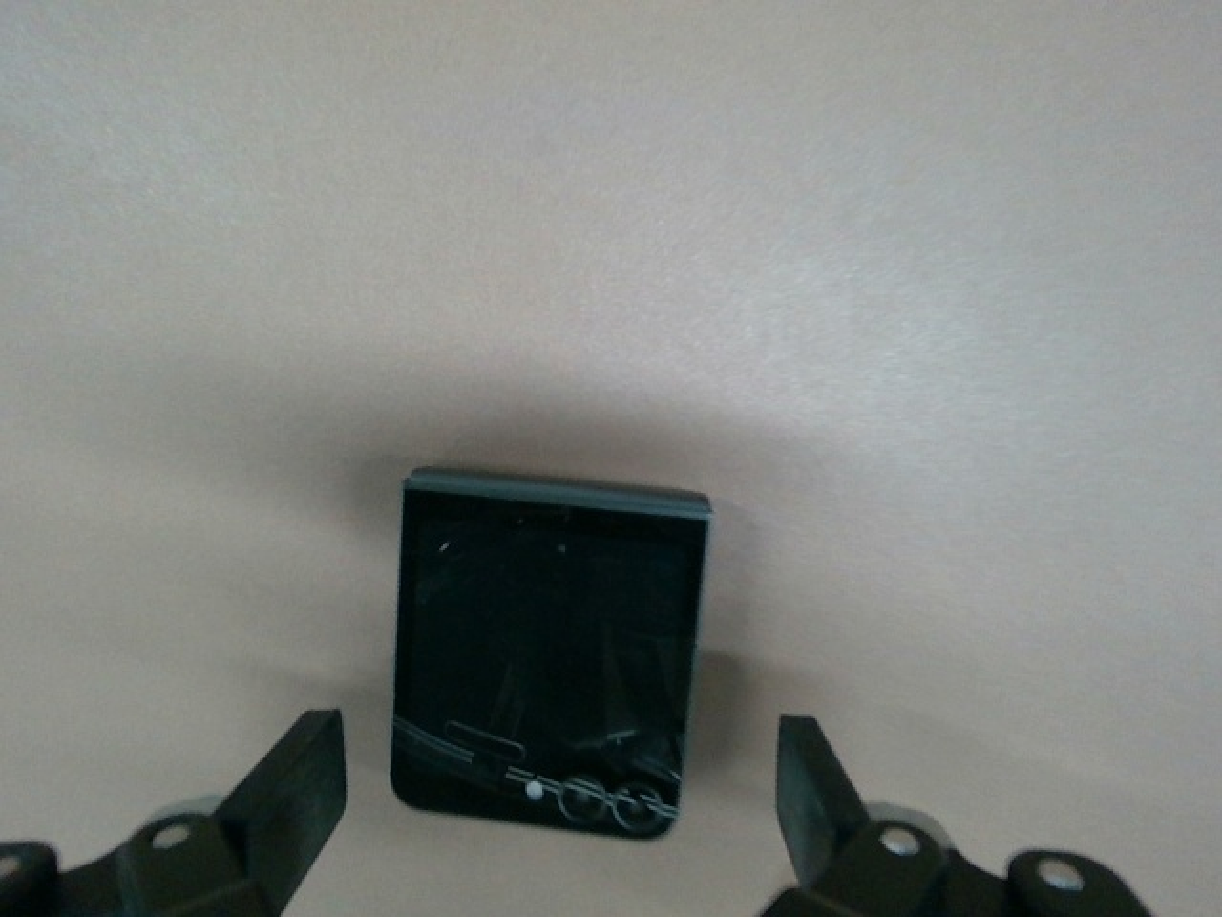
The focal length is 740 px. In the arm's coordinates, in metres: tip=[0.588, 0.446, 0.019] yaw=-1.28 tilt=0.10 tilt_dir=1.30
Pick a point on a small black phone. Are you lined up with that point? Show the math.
Small black phone: at (548, 593)
Where the gripper would land: (572, 714)
Offset right in the image ~ -0.005 m
Offset up in the image ~ 0.030 m
Image right, in the arm's axes = (cos(yaw), sin(yaw)) = (cos(-1.28), sin(-1.28)) = (0.287, -0.958)
Image up, in the arm's axes = (-sin(yaw), cos(yaw)) = (0.958, 0.287)
Move = offset right * image right + offset up * image up = -0.005 * (0.287, -0.958) + 0.030 * (0.958, 0.287) = (0.027, 0.013) m
Target = tip + move = (0.588, 0.446) + (0.027, 0.013) = (0.615, 0.459) m
Distance to move = sqrt(0.027**2 + 0.013**2) = 0.030 m
Lined up (within 0.02 m)? 0.030 >= 0.02, so no
